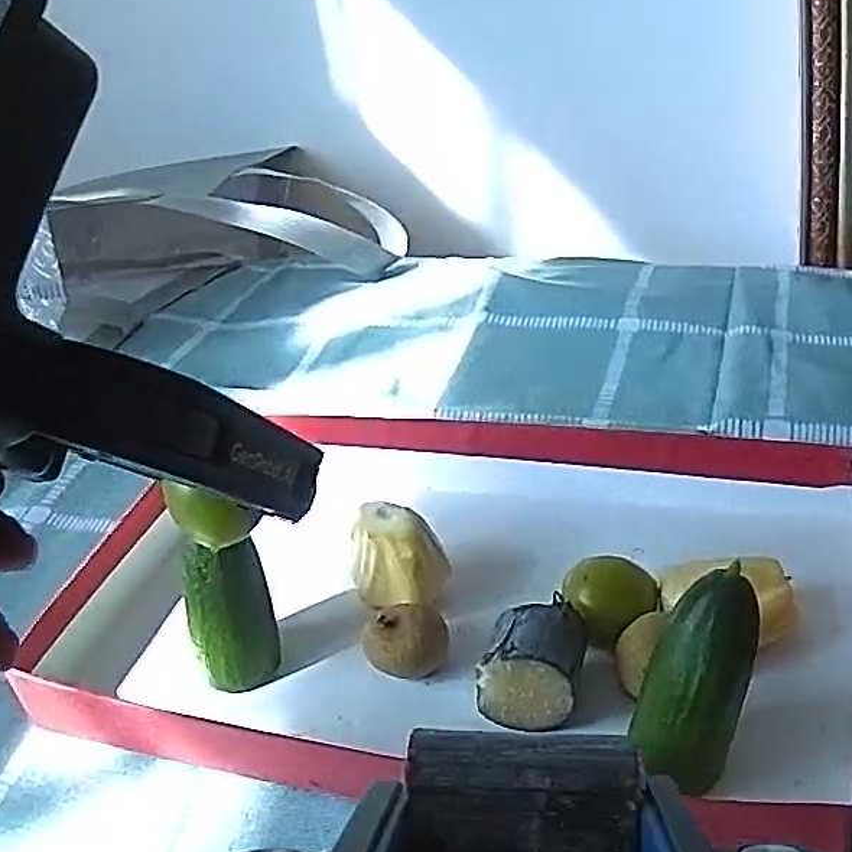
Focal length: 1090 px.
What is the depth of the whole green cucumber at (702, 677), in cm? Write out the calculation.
Physical size ≈ 3.1 cm
Edges: (650, 661), (747, 691)
Size in the image = √((747 − 650)² + (691 − 661)²) = 102 px
Depth = focal length × physical size / size in the image = 1090 × 3.1 / 102 = 33.1 cm
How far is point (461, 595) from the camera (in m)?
0.436
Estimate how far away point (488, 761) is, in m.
0.135
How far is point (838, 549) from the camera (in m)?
0.434
